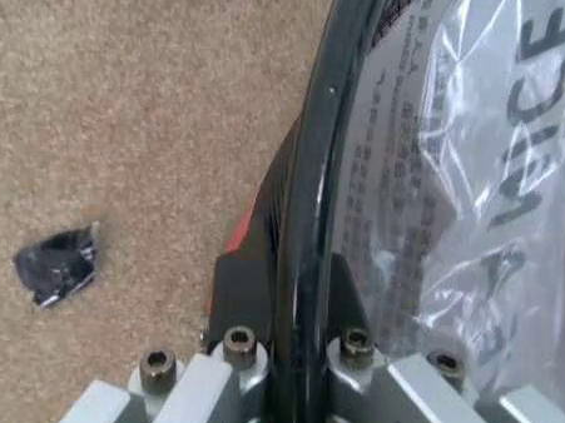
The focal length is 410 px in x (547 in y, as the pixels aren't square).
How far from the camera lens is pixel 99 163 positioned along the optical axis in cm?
32.3

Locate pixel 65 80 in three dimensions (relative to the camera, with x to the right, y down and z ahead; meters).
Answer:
(-0.179, -0.081, 0.323)

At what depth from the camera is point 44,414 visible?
0.924 ft

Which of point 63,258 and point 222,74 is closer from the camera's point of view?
point 63,258

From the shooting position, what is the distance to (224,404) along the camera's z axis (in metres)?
0.08

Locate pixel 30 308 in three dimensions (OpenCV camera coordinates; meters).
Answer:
(-0.192, 0.055, 0.290)

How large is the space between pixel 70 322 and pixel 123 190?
89 mm

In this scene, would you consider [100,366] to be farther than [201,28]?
No

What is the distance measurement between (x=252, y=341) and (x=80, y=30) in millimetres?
322

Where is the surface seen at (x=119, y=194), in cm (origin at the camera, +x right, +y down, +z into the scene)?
(-13.4, -1.0, 32.5)

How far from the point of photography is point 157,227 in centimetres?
33.2

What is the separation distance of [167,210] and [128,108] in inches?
2.89

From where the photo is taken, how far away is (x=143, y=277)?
323 mm

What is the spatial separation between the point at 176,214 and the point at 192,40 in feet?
0.39

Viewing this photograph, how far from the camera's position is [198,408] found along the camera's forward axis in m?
0.07

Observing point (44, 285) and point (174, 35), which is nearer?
point (44, 285)

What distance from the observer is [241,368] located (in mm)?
89

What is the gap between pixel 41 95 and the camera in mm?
315

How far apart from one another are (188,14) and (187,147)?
0.09 meters

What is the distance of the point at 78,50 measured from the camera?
330 millimetres

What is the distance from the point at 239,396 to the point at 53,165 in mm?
292
